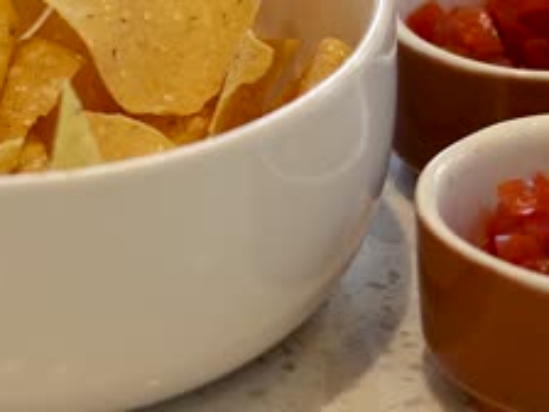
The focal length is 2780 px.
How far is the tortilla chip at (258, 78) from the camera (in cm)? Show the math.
Edge pixels: (262, 39), (211, 136)
Actual size ≈ 2.5 cm
Size in pixels = √((262 − 211)² + (136 − 39)²) = 110 px
Distance = focal length × actual size ÷ size in pixels = 2780 × 2.5 ÷ 110 = 63.2 cm
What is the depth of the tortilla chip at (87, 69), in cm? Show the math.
Edge pixels: (49, 14), (119, 112)
Actual size ≈ 2.8 cm
Size in pixels = √((119 − 49)² + (112 − 14)²) = 120 px
Distance = focal length × actual size ÷ size in pixels = 2780 × 2.8 ÷ 120 = 64.9 cm
